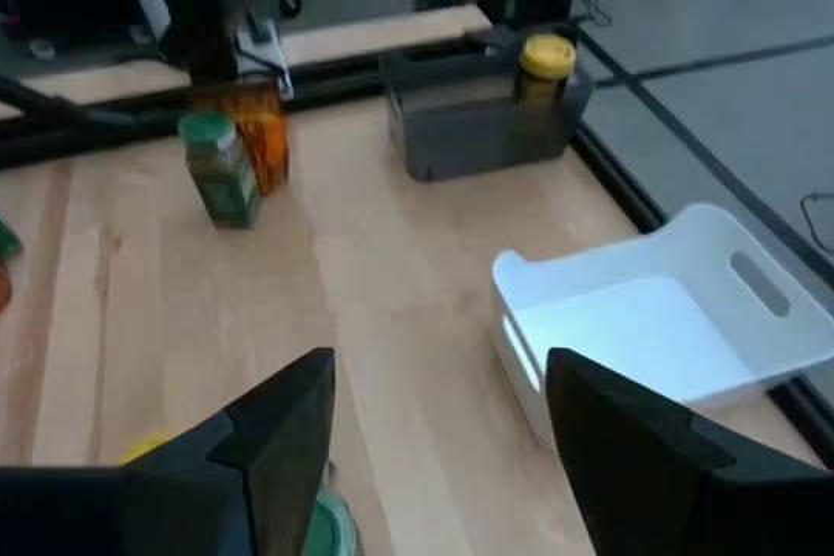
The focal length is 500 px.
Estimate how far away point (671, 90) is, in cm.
205.9
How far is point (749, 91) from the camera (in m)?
2.040
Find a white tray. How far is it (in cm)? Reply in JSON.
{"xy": [674, 303], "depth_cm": 41.6}
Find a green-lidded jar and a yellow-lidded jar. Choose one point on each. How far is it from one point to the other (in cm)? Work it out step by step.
Green-lidded jar: at (221, 169), depth ≈ 42.8 cm
Yellow-lidded jar: at (547, 53), depth ≈ 45.9 cm
Difference across the image ≈ 31.1 cm
Depth difference = 45.9 - 42.8 = 3.1 cm
Straight-line distance = sqrt(difference across the image^2 + depth difference^2) = sqrt(31.1^2 + 3.1^2) = 31.3 cm
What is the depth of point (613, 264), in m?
0.405
